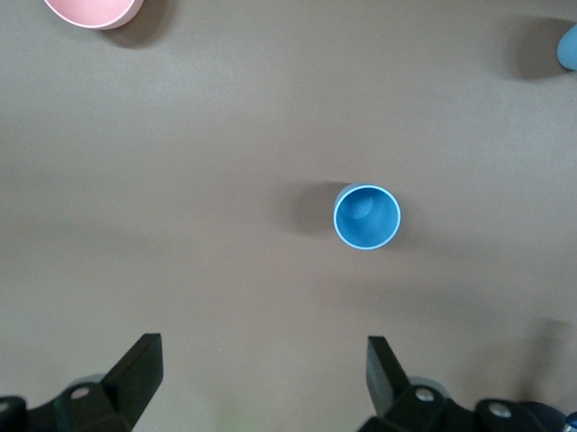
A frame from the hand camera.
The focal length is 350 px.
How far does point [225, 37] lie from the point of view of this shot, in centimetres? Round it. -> Approx. 48 cm.
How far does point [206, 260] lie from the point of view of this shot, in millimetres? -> Approx. 555 mm.
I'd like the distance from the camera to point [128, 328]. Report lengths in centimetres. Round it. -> Approx. 59 cm.
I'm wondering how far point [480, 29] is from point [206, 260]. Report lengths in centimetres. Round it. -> Approx. 51 cm.
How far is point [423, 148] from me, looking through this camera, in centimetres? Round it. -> Approx. 50 cm.
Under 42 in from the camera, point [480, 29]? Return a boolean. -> True
